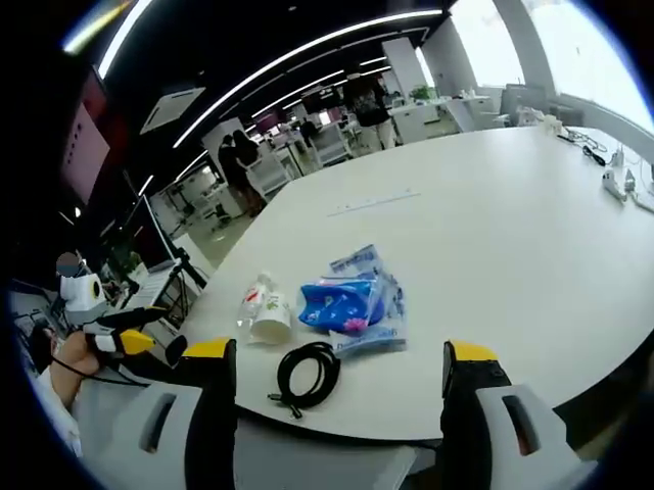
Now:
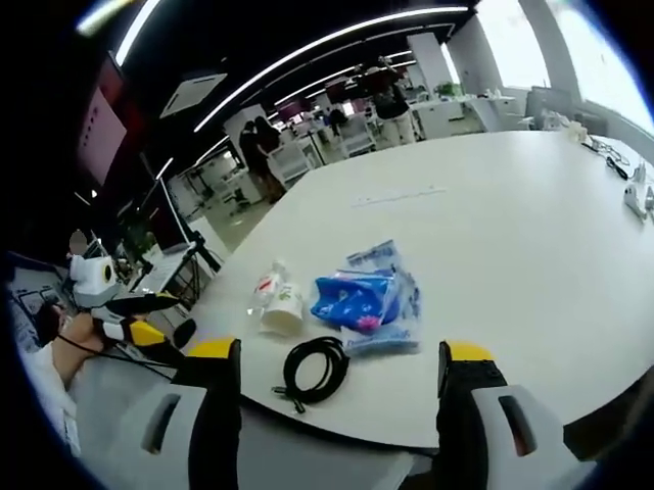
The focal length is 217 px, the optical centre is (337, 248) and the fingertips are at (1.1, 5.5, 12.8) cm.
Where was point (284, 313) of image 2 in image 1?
[273, 322]
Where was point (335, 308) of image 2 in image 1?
[322, 314]
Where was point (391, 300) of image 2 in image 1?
[376, 302]
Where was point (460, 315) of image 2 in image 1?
[444, 312]
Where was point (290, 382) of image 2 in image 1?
[285, 388]
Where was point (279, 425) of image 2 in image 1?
[278, 432]
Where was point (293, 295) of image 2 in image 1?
[281, 304]
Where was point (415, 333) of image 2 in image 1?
[401, 331]
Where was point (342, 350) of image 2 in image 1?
[333, 353]
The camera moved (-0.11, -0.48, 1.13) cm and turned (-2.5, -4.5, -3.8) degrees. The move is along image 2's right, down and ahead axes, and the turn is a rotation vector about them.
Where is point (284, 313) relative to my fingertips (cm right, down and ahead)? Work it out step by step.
In image 1: (273, 322)
Lens distortion: small
Corrected for the turn = (273, 322) rotated by (2.5, 4.5, 3.8) degrees = (288, 307)
Parallax in y = 307 - 313 = -6 px, too small to triangulate
Depth ≈ 33.2 cm
Right of the camera ≈ -8.5 cm
Down from the camera ≈ 10.5 cm
Offset = (right, down, depth) - fingertips = (-8.5, 10.5, 33.2) - (1.1, 5.5, 12.8) = (-9.6, 5.0, 20.4) cm
Between the fingers? no
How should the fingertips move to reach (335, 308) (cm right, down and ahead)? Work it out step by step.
In image 1: (322, 314)
Lens distortion: small
Corrected for the turn = (322, 314) rotated by (2.5, 4.5, 3.8) degrees = (335, 303)
Parallax in y = 303 - 308 = -5 px, too small to triangulate
Depth ≈ 34.3 cm
Right of the camera ≈ -0.2 cm
Down from the camera ≈ 9.8 cm
Offset = (right, down, depth) - fingertips = (-0.2, 9.8, 34.3) - (1.1, 5.5, 12.8) = (-1.3, 4.3, 21.5) cm
Between the fingers? no
